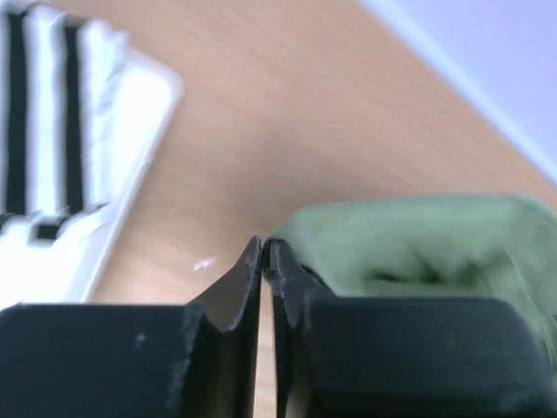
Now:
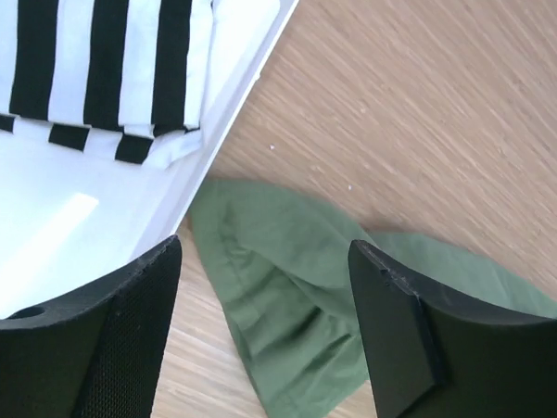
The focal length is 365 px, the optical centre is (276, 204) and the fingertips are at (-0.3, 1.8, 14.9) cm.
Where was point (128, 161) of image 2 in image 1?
[48, 238]
